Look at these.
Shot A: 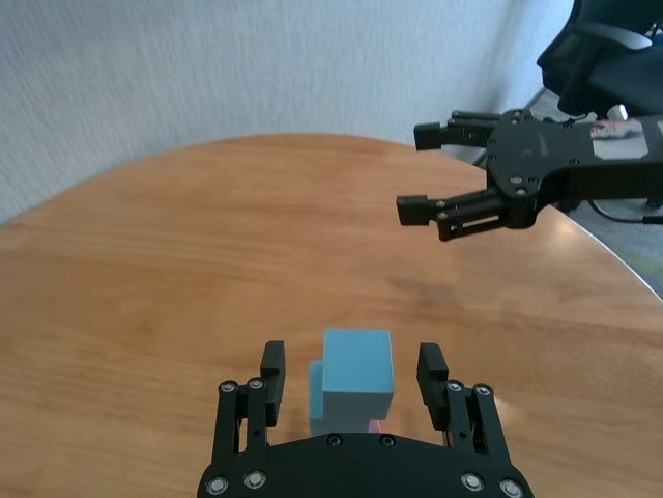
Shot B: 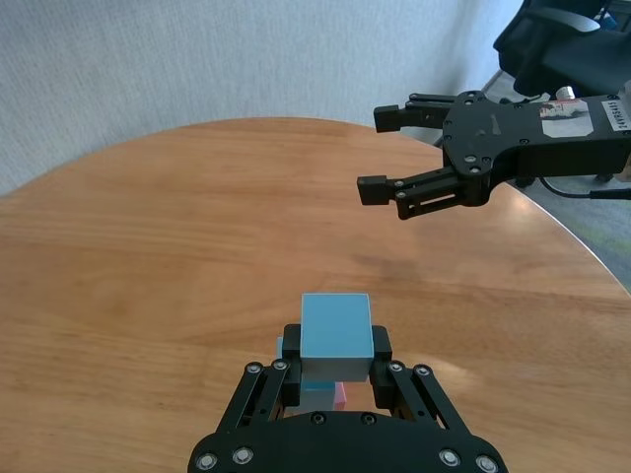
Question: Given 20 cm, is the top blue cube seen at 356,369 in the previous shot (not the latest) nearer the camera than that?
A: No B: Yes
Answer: B

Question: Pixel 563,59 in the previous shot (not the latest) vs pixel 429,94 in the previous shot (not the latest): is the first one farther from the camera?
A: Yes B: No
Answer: A

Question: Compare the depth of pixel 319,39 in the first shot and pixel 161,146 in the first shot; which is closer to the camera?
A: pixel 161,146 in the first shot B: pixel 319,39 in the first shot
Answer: A

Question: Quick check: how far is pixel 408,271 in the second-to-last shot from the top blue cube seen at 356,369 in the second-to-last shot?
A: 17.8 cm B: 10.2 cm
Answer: A

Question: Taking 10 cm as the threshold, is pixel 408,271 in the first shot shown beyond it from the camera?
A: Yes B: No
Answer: A

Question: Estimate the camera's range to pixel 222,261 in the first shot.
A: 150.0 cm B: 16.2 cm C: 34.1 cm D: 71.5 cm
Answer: C

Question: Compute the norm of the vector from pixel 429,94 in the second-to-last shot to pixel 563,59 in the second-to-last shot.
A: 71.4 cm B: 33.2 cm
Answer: A

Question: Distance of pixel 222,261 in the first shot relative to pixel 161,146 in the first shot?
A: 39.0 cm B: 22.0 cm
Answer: B

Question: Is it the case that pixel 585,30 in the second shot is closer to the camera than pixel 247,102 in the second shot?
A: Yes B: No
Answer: B

